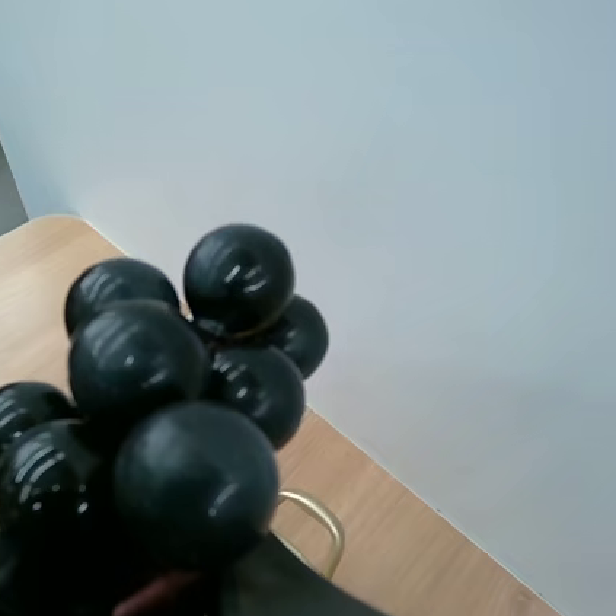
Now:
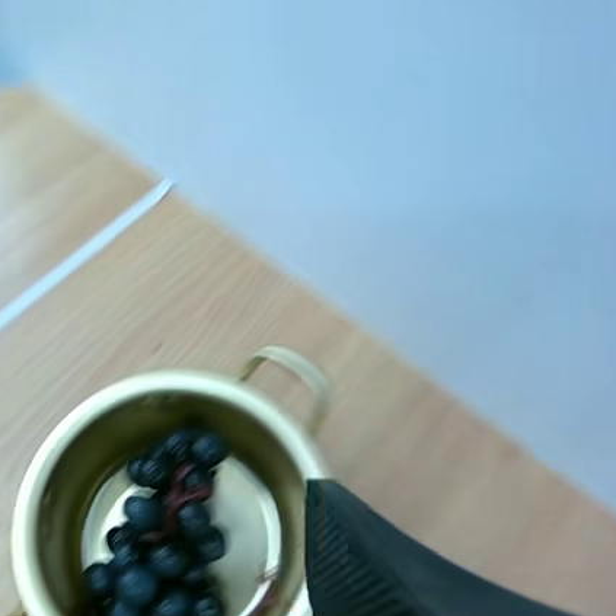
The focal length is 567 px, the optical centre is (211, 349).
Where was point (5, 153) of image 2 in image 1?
[46, 275]
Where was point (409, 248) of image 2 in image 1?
[423, 399]
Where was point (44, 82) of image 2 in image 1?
[88, 215]
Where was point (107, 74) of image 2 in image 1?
[147, 218]
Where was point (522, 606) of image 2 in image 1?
on the gripper
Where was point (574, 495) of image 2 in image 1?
out of view
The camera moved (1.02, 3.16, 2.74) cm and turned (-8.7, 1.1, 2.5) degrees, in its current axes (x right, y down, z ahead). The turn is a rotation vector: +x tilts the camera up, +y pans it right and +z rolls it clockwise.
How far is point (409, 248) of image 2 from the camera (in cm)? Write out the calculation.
In image 1: (423, 399)
Lens distortion: small
With the camera's turn undone = (423, 399) rotated by (8.7, -1.1, -2.5) degrees = (411, 304)
Shift in y = 304 - 248 = 56 px
Pixels from centre = 304 - 349 = -45 px
Depth = (focal length * move down - pixels from centre * move ahead) / shift = (567 * 3.16 - (-45) * 2.74) / 56 = (1791.72 - (-123.3)) / 56 = 1915.02 / 56 = 34.2 cm
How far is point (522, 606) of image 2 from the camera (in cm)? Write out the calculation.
In image 1: it moves with the camera, so can't triangulate
Depth by eye ~ 6.7 cm
